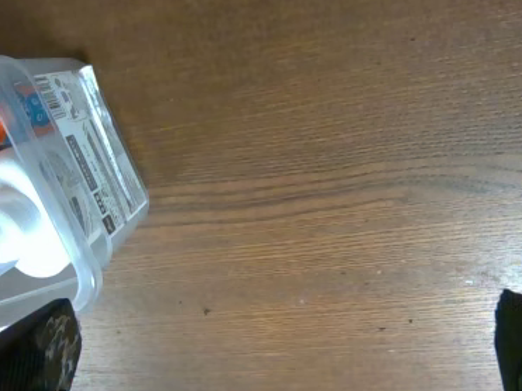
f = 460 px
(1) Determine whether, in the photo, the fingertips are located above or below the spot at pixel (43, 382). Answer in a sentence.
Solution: In the photo, the fingertips are above the spot at pixel (43, 382).
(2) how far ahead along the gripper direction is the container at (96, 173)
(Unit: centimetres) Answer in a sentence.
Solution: Only counting the approach direction, the container at (96, 173) is forward of the fingertip plane by 14.9cm.
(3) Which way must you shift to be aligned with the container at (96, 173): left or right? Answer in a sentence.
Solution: Relative to my fingers, the container at (96, 173) is on my left.
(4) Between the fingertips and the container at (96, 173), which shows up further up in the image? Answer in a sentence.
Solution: In the image, the container at (96, 173) appears further up.
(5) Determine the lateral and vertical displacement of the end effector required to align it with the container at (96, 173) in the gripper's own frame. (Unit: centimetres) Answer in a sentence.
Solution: To center the container at (96, 173) on the tool axis, the gripper moves 9.4cm left and 3.9cm down.
